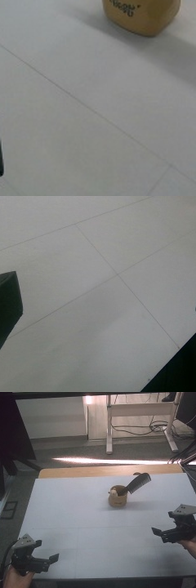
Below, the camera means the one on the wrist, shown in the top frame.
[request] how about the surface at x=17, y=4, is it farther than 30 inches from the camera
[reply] No
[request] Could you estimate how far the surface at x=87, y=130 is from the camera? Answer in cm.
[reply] 23.8 centimetres
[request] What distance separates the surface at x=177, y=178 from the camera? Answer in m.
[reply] 0.205 metres
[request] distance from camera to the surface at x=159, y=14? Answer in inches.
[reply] 10.9 inches
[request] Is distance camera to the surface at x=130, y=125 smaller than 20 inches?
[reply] Yes
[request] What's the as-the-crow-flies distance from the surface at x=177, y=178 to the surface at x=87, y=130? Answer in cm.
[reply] 8.4 centimetres
